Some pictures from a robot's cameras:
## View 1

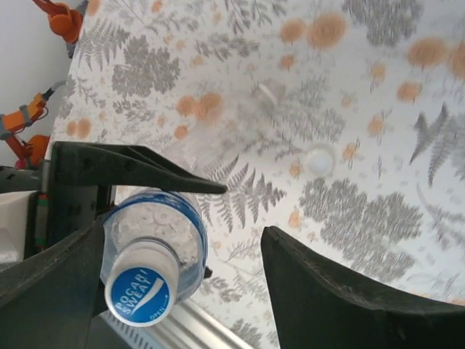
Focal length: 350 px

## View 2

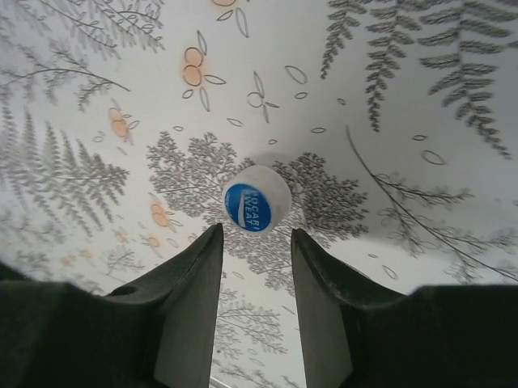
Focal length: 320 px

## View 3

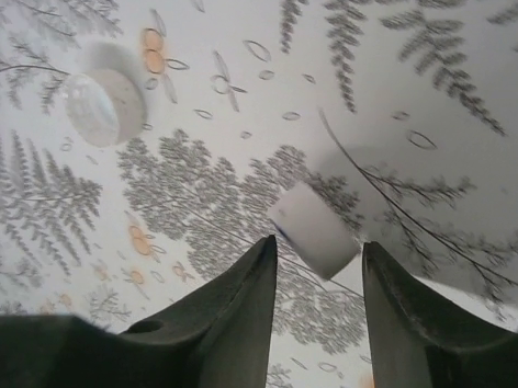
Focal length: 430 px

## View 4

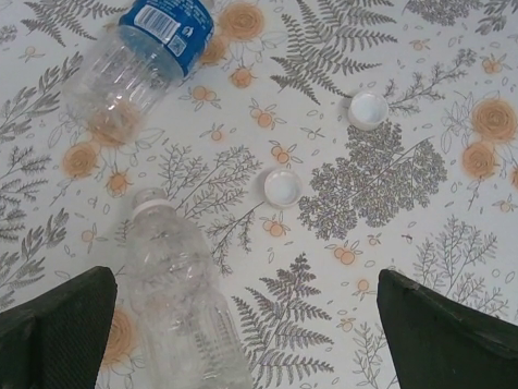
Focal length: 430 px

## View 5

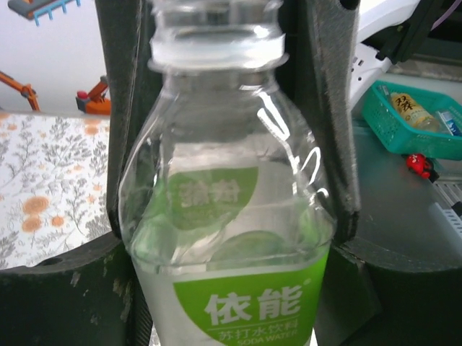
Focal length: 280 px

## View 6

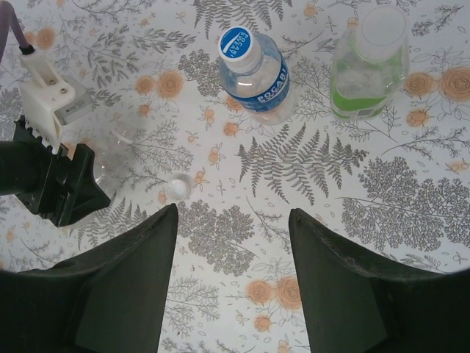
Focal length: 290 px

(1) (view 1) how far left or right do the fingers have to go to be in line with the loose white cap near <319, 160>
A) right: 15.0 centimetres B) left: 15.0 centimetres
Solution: A
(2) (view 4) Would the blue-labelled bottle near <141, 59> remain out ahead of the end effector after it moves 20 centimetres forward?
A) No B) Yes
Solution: B
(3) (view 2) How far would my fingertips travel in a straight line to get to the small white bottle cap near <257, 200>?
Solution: 2.2 centimetres
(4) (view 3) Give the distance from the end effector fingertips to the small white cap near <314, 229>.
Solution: 1.2 centimetres
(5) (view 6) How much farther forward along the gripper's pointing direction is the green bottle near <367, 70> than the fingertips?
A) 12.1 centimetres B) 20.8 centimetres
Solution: A
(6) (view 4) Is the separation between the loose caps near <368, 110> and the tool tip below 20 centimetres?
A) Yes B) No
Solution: B
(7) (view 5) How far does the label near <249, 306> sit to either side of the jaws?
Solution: right: 0.5 centimetres
